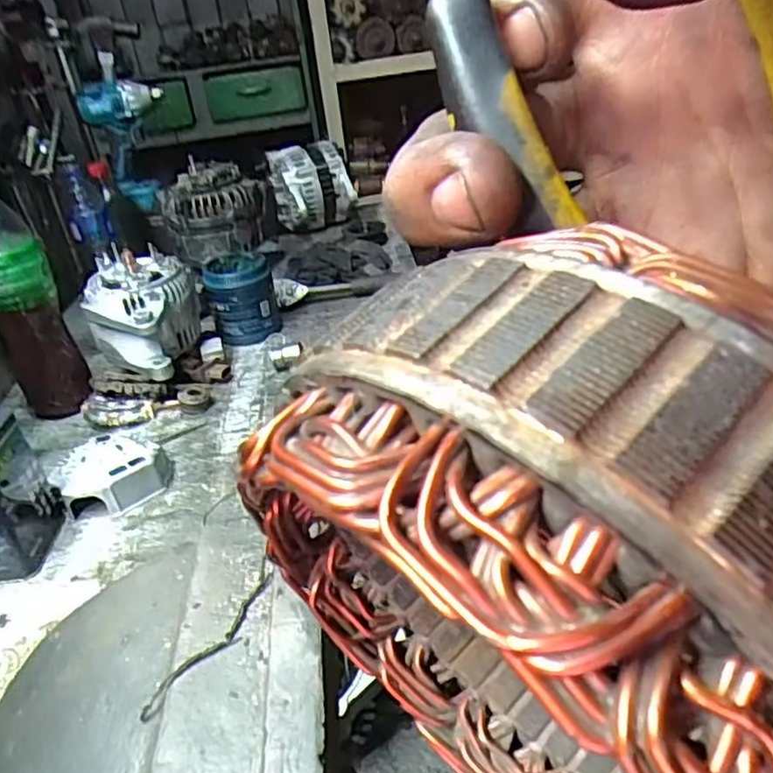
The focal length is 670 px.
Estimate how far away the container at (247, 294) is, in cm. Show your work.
Opposite edges: (229, 254), (255, 344)
Actual span ~ 13.1 cm
Apparent span = sqrt((255 - 229)**2 + (344 - 254)**2) = 94 px
Depth = focal length * actual span / apparent span = 670 * 13.1 / 94 = 93.4 cm
